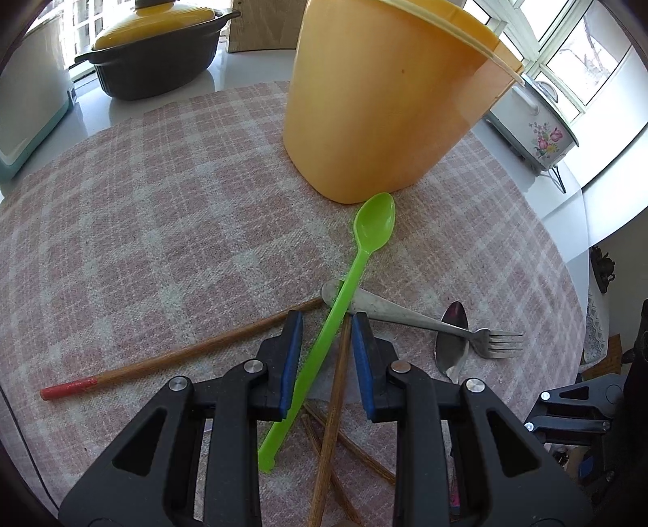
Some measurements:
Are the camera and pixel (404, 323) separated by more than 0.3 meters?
no
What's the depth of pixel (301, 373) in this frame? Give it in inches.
4.3 inches
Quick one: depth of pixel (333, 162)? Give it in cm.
14.1 centimeters
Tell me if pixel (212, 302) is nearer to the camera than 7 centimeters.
no
